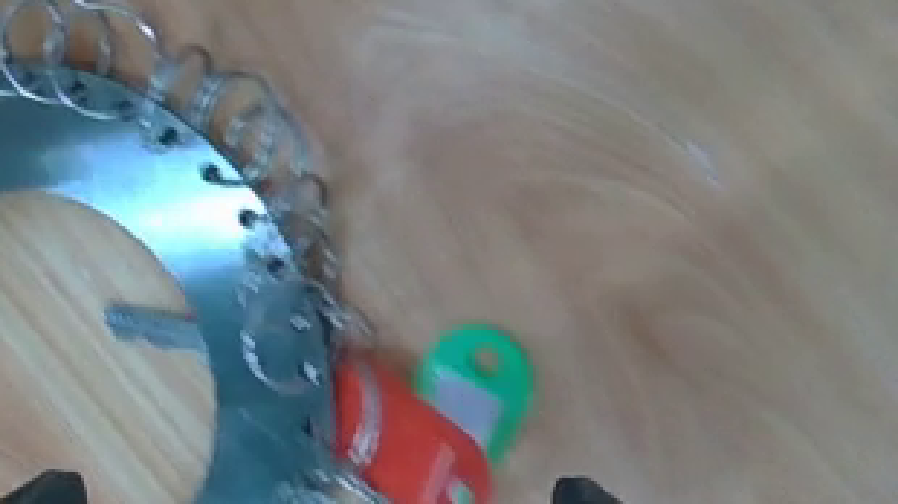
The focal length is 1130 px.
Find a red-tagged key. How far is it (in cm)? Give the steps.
Pixel: (401, 444)
Endpoints: (369, 486), (435, 412)
Apparent size = sqrt((435 - 369)^2 + (486 - 412)^2) = 99 px
True size ≈ 2.0 cm
Distance = focal length * true size / apparent size = 1130 * 2.0 / 99 = 22.8 cm
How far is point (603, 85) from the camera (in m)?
0.202
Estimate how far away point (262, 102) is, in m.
0.224
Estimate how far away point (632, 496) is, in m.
0.220
